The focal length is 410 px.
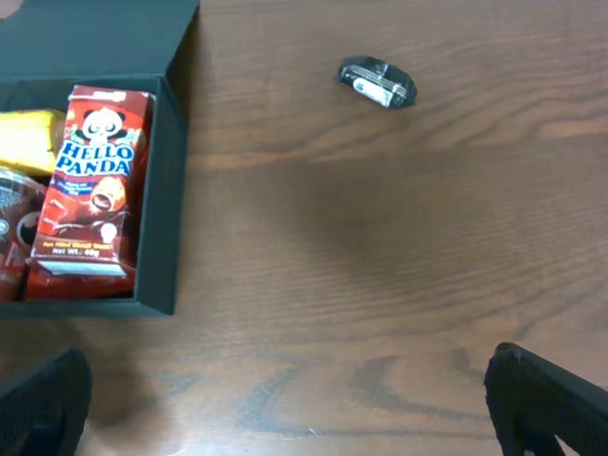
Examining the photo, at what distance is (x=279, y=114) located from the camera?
0.41m

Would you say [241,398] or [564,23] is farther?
[564,23]

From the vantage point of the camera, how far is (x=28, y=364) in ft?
1.06

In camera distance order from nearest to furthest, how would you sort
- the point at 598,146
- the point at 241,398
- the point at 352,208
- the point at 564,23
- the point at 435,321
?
the point at 241,398 → the point at 435,321 → the point at 352,208 → the point at 598,146 → the point at 564,23

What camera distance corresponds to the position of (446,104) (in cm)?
41.3

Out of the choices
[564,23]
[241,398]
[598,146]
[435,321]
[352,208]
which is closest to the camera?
[241,398]

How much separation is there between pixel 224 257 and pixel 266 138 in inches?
4.86

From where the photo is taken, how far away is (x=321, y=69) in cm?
42.4

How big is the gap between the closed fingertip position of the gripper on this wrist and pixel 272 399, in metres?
0.25

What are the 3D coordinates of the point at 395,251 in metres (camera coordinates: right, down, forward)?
(0.080, 0.020, 0.363)

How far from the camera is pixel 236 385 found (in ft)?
1.06

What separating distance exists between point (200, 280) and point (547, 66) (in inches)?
16.09

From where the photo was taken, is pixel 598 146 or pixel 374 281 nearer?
pixel 374 281

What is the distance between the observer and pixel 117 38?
1.219 feet

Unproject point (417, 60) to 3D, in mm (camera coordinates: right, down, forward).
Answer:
(117, -175, 431)

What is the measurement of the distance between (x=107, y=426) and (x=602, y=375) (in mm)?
392

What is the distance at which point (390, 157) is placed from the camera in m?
0.39

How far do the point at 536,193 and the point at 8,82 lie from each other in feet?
1.53

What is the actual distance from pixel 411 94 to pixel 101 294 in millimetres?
325

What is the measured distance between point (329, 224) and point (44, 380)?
304mm

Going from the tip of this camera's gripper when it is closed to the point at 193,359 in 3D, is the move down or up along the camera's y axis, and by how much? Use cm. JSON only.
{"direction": "down", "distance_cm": 7.2}

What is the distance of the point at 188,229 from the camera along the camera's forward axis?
36.4 centimetres

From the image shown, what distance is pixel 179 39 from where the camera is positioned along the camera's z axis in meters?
0.37

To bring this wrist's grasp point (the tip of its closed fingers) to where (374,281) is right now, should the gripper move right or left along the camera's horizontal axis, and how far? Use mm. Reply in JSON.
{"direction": "right", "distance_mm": 64}

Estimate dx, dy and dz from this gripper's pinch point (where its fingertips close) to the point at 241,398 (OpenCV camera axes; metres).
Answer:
(-0.045, 0.100, 0.226)

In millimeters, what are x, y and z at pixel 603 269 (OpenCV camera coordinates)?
(258, 35, 363)

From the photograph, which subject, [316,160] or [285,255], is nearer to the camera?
[285,255]
